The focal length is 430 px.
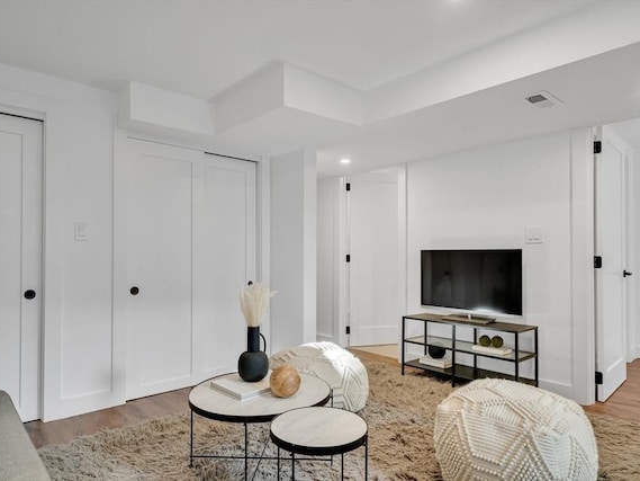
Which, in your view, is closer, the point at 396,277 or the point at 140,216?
the point at 140,216

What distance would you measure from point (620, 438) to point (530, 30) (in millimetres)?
2425

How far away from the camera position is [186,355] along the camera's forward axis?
376cm

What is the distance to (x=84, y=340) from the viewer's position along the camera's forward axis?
3130 mm

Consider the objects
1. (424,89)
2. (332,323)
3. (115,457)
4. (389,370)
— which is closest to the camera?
(115,457)

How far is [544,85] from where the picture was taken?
7.94ft

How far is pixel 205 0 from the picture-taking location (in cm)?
209

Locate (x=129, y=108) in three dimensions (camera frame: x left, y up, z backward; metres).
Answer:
(1.36, 0.94, -3.07)

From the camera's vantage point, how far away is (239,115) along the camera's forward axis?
324cm

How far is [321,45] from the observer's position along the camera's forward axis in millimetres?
2526

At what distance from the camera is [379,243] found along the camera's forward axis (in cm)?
544

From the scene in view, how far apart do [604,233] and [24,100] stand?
4.32m

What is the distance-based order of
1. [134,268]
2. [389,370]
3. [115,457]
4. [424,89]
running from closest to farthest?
[115,457], [424,89], [134,268], [389,370]

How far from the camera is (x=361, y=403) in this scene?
2989 mm

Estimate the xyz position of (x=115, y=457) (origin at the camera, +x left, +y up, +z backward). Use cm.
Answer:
(113, -120, -238)

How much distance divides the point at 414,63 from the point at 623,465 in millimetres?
2566

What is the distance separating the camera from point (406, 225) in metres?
4.40

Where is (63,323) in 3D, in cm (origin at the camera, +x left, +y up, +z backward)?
(180, -59, -303)

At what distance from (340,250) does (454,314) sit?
182 centimetres

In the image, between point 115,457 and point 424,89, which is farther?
point 424,89

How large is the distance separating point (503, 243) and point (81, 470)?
132 inches

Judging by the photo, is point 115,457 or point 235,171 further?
point 235,171

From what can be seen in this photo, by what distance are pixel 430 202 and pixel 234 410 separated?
2.91 m
